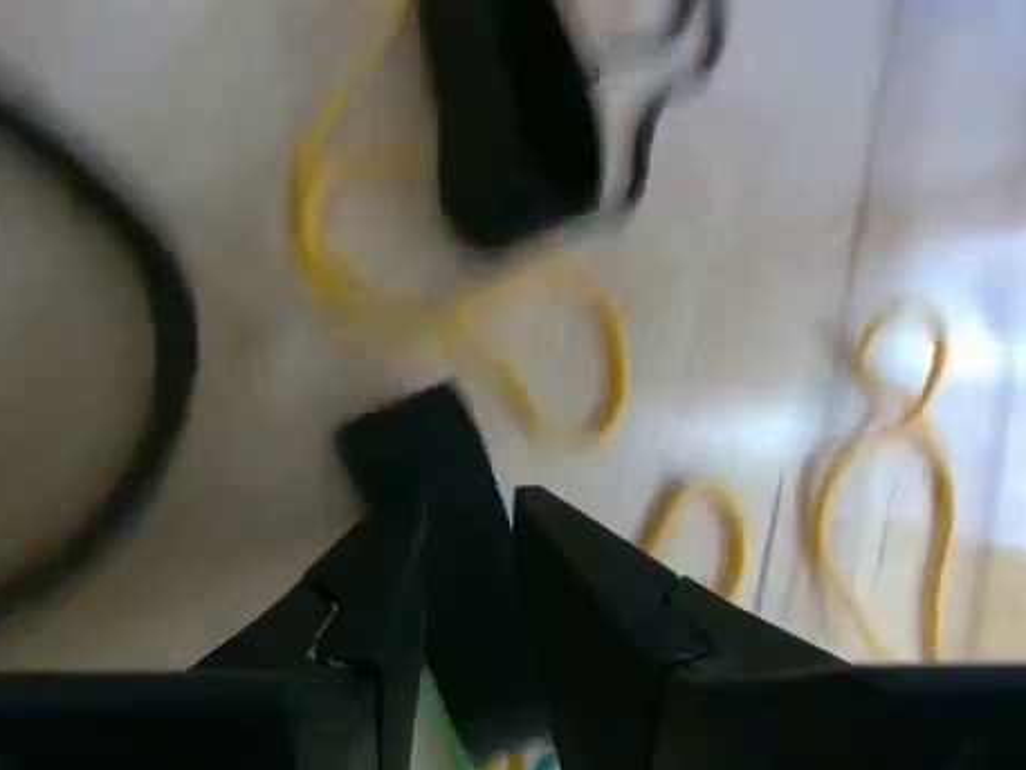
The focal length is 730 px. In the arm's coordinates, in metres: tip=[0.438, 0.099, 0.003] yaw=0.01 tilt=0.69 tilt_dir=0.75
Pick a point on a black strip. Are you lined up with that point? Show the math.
Black strip: at (416, 452)
Going straight down, the gripper lands at: (480, 524)
Gap right in the image ≈ -0.009 m
Gap up in the image ≈ 0.011 m
Image right, in the arm's axes = (cos(yaw), sin(yaw)) = (cos(0.01), sin(0.01)) = (1.000, 0.010)
Image up, in the arm's axes = (-sin(yaw), cos(yaw)) = (-0.010, 1.000)
Move = gap right · image right + gap up · image up = -0.009 · (1.000, 0.010) + 0.011 · (-0.010, 1.000) = (-0.009, 0.011) m
New position = tip + move = (0.438, 0.099) + (-0.009, 0.011) = (0.429, 0.110) m
Distance to move = √((-0.009)² + 0.011²) = 0.014 m
Lined up (within 0.02 m)? 0.014 < 0.02, so yes
